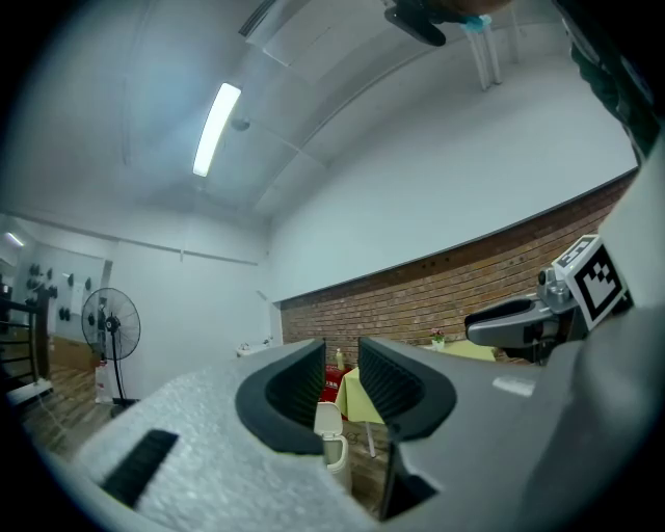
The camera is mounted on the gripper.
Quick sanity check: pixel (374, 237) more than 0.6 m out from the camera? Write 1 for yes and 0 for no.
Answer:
1
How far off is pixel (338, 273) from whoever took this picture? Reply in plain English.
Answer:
1.58 m.
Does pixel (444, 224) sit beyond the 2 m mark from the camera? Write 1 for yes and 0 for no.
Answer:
0
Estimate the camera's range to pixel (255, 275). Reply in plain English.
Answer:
2.49 m.
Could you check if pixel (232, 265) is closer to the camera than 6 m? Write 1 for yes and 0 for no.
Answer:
1
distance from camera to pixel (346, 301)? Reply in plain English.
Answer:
Its depth is about 1.63 m.
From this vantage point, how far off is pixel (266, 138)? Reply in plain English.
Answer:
The camera is 1.57 m from pixel (266, 138).
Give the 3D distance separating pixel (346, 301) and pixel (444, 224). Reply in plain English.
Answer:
Somewhere around 1.15 m.
